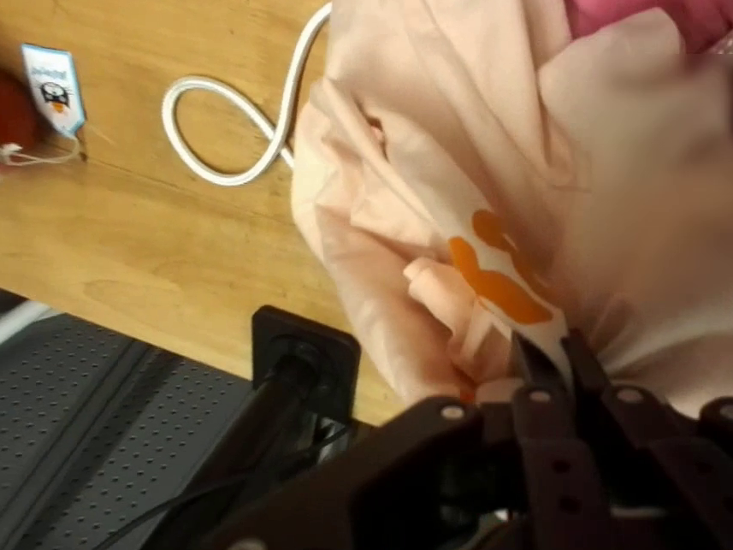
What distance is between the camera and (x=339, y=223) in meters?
0.22

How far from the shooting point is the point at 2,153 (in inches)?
14.43

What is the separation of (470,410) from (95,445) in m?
1.09

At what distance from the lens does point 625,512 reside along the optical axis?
9.4 centimetres

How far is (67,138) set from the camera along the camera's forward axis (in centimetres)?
41.3

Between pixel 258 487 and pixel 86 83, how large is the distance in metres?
0.25

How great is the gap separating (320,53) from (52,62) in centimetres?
17.0

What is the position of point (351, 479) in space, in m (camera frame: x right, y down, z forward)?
(-0.002, 0.033, 0.101)

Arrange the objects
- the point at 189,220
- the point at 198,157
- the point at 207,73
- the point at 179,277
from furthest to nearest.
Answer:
the point at 179,277 > the point at 189,220 > the point at 198,157 > the point at 207,73

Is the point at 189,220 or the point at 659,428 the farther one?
the point at 189,220

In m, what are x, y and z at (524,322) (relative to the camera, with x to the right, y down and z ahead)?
(0.039, 0.012, 0.152)

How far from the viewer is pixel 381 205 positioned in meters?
0.21

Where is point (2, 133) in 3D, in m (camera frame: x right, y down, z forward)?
(-0.200, -0.078, 0.375)

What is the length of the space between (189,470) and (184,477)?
0.052ft

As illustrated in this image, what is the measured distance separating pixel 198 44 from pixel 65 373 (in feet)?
3.29

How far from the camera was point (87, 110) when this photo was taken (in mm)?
395

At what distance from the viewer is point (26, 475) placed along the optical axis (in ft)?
2.93

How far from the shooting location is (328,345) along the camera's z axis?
417 millimetres

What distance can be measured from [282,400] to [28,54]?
25.0cm

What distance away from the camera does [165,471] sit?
41.45 inches

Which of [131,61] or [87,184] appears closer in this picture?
[131,61]

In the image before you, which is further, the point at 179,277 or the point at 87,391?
the point at 87,391

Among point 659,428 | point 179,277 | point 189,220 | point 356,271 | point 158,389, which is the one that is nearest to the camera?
point 659,428
